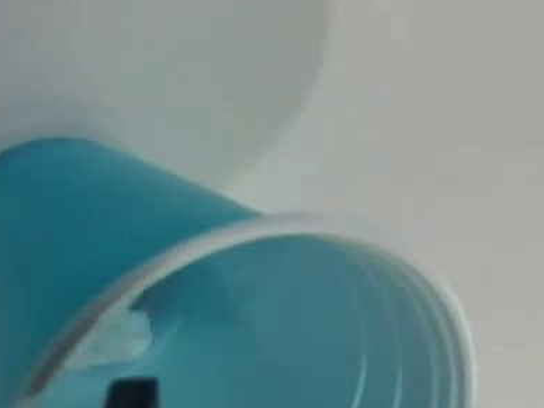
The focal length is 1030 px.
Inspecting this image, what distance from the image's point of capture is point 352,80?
0.965 feet

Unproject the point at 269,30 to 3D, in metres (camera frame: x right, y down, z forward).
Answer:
(-0.001, -0.045, 0.276)

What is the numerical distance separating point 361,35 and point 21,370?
0.16 metres

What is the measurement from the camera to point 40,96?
25.1 cm

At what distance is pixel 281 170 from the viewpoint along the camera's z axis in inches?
11.54

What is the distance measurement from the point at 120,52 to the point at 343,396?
0.335 ft

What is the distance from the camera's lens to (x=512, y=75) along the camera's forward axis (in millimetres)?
322

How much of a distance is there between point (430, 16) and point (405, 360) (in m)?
0.13

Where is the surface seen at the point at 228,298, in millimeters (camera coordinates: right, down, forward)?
(-11, 24, 256)

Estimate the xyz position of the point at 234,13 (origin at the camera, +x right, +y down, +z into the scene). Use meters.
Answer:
(-0.010, -0.048, 0.269)

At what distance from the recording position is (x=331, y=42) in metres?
0.29

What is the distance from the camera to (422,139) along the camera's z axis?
314 millimetres

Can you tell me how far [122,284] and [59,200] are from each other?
0.182 feet

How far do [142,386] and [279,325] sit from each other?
90 mm

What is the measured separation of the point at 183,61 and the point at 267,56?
0.96 inches

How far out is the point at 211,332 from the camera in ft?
0.85

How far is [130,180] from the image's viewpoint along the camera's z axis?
0.690 feet

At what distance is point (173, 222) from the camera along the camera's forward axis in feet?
0.58
